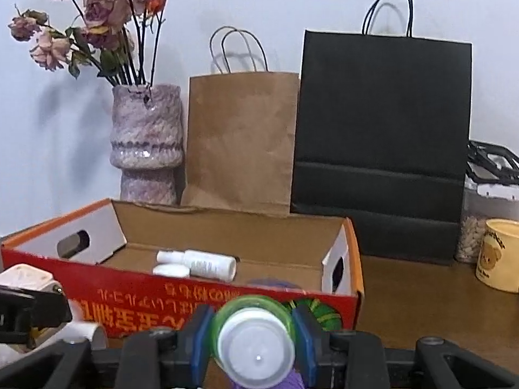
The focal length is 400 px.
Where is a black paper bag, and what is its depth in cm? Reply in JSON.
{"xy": [385, 105], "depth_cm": 53.9}
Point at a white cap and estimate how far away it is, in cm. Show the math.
Pixel: (253, 344)
Edges: (222, 367), (287, 331)
Size in pixels = √((287 − 222)² + (367 − 331)²) = 74 px
Actual size ≈ 2.5 cm
Distance from the camera = focal length × actual size / size in pixels = 400 × 2.5 / 74 = 13.5 cm
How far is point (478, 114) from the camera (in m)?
0.59
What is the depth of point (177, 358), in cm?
9.4
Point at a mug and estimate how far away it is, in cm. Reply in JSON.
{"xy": [514, 261], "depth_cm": 43.9}
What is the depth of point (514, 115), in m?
0.57
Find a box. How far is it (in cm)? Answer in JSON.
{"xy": [100, 249], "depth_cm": 49.7}
